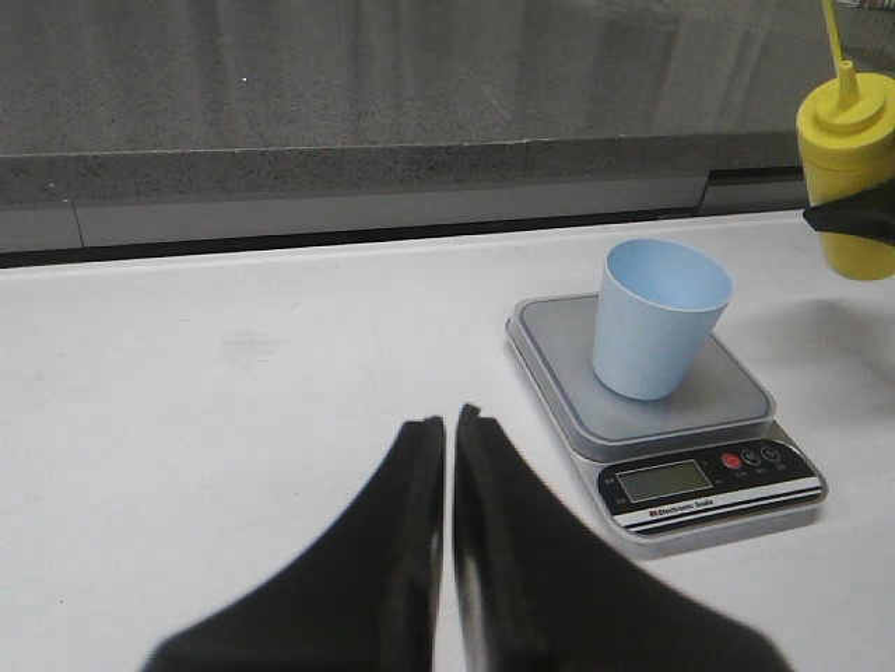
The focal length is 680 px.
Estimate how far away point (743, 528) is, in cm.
40.9
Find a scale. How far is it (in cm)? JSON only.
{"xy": [688, 462], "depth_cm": 42.0}
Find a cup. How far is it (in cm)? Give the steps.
Location: (666, 293)
Opposite edges: (643, 399), (676, 242)
Span in the image = √((676 - 643)² + (399 - 242)²) = 160 px
True span ≈ 10.1 cm
Distance from the camera = focal length × true span / span in the image = 680 × 10.1 / 160 = 42.9 cm
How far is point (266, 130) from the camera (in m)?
0.577
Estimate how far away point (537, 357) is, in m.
0.468
